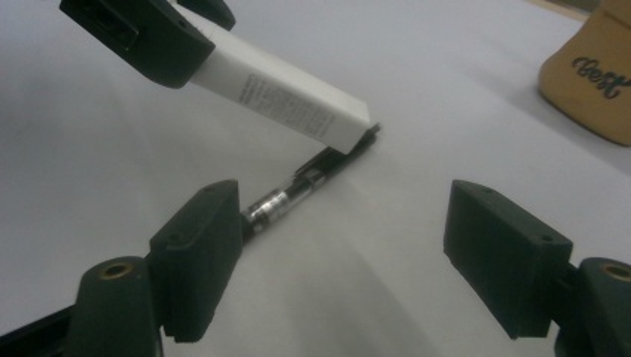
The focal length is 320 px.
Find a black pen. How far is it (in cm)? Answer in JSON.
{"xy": [329, 161], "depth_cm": 16.5}
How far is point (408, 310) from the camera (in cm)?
12.6
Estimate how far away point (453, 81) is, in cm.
23.8
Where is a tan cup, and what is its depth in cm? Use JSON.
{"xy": [585, 72], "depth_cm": 19.4}
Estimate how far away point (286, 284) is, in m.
0.130
